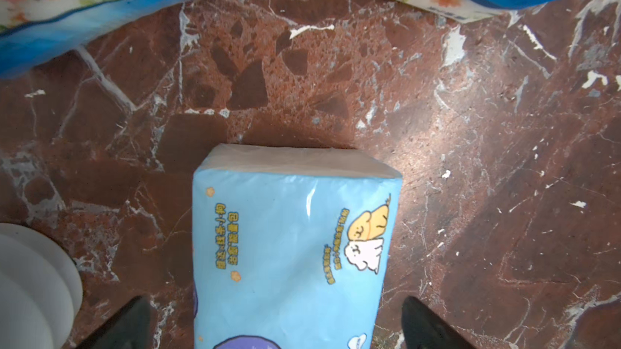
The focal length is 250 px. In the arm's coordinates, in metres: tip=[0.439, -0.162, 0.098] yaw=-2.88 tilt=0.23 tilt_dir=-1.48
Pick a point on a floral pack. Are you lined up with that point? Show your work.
Floral pack: at (17, 4)
Where the gripper would land: (276, 272)
Offset right in the image ≈ -0.089 m
Offset up in the image ≈ 0.104 m
Image right, in the arm's axes = (cos(yaw), sin(yaw)) = (cos(-2.88), sin(-2.88)) = (-0.966, -0.259)
Image up, in the arm's axes = (-sin(yaw), cos(yaw)) = (0.259, -0.966)
Move = offset right · image right + offset up · image up = -0.089 · (-0.966, -0.259) + 0.104 · (0.259, -0.966) = (0.113, -0.077) m
New position = tip + move = (0.439, -0.162) + (0.113, -0.077) = (0.552, -0.239) m
Distance to move = √(0.113² + (-0.077)²) = 0.137 m
Lined up (within 0.02 m)? 0.137 ≥ 0.02, so no
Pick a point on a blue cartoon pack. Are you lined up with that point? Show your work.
Blue cartoon pack: at (296, 211)
Where the gripper would land: (276, 272)
Offset right in the image ≈ 0.008 m
Offset up in the image ≈ 0.028 m
Image right, in the arm's axes = (cos(yaw), sin(yaw)) = (cos(-2.88), sin(-2.88)) = (-0.966, -0.259)
Image up, in the arm's axes = (-sin(yaw), cos(yaw)) = (0.259, -0.966)
Move = offset right · image right + offset up · image up = 0.008 · (-0.966, -0.259) + 0.028 · (0.259, -0.966) = (0.000, -0.029) m
New position = tip + move = (0.439, -0.162) + (0.000, -0.029) = (0.439, -0.191) m
Distance to move = √(0.000² + (-0.029)²) = 0.029 m
Lined up (within 0.02 m)? 0.029 ≥ 0.02, so no
